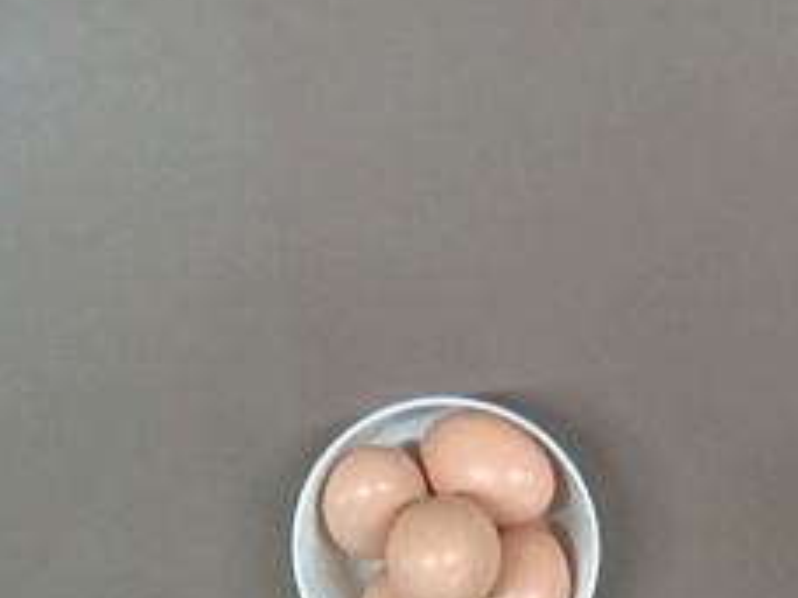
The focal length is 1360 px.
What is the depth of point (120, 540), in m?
0.571
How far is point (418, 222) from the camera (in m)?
0.564
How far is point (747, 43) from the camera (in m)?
0.560
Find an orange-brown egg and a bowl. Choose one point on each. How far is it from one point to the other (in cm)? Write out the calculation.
Orange-brown egg: at (530, 596), depth ≈ 51.6 cm
Bowl: at (334, 578), depth ≈ 53.5 cm
Offset across the image ≈ 7.7 cm
Depth offset = 53.5 - 51.6 = 1.9 cm
Distance = sqrt(offset across the image^2 + depth offset^2) = sqrt(7.7^2 + 1.9^2) = 7.9 cm
